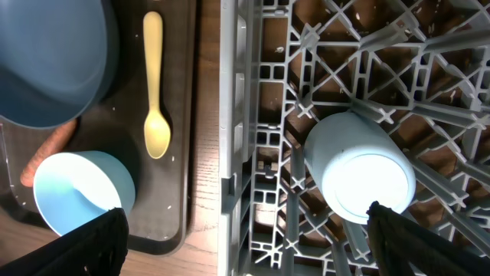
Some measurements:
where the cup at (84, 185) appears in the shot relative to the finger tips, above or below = above
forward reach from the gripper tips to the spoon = 19.3 centimetres
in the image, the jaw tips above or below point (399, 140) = below
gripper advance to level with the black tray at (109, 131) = 21.2 centimetres
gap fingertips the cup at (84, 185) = 32.4 centimetres
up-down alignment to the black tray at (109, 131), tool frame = down 5.1 centimetres
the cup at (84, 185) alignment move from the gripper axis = left 21.6 centimetres, then down 12.8 centimetres
